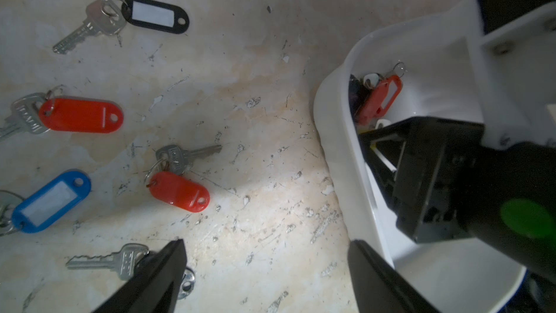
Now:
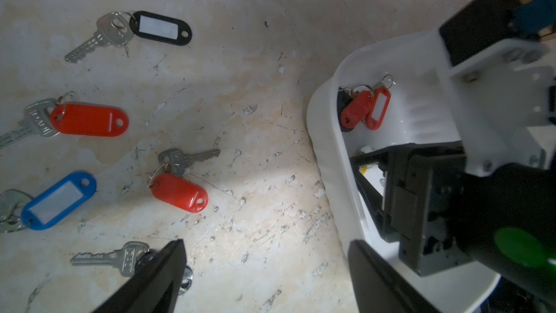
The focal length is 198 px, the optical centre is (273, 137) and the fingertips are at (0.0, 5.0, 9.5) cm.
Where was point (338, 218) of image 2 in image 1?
[347, 216]
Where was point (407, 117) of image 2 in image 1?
[420, 107]
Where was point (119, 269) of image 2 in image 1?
[117, 272]
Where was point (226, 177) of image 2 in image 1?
[228, 175]
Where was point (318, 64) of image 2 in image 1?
[325, 52]
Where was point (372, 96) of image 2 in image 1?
[383, 85]
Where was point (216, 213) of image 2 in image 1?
[218, 212]
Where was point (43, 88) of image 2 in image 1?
[31, 81]
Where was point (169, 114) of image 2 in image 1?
[166, 108]
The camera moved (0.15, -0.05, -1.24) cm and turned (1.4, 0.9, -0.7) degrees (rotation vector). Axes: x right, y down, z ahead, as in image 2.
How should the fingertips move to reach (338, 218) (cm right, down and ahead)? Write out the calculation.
Match in image 1: (347, 216)
Lens distortion: small
Corrected for the turn = (347, 216) rotated by (-1.4, -0.9, 0.7) degrees = (343, 222)
Parallax in x = 343 - 338 = 5 px, too small to triangulate
Estimated depth ≈ 19.3 cm
Right of the camera ≈ 6.3 cm
Down from the camera ≈ 7.5 cm
From the fingertips = (right, down, depth) - fingertips = (6.3, 7.5, 19.3) - (0.0, 5.0, 9.5) = (6.3, 2.5, 9.8) cm
Between the fingers? no
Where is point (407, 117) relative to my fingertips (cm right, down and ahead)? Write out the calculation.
Match in image 1: (420, 107)
Lens distortion: small
Corrected for the turn = (420, 107) rotated by (-1.4, -0.9, 0.7) degrees = (415, 114)
Parallax in x = 415 - 407 = 8 px, too small to triangulate
Estimated depth ≈ 24.7 cm
Right of the camera ≈ 16.7 cm
Down from the camera ≈ -2.3 cm
From the fingertips = (right, down, depth) - fingertips = (16.7, -2.3, 24.7) - (0.0, 5.0, 9.5) = (16.7, -7.3, 15.2) cm
Between the fingers? no
